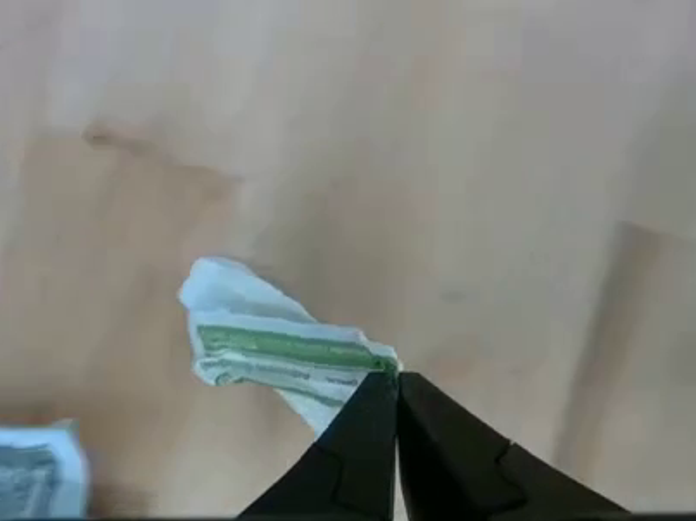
> Required end-effector translation to the green-striped packet at (x=272, y=352)? Roughly is fine. Spell it out.
twenty-eight millimetres left, three millimetres up and sixteen millimetres forward
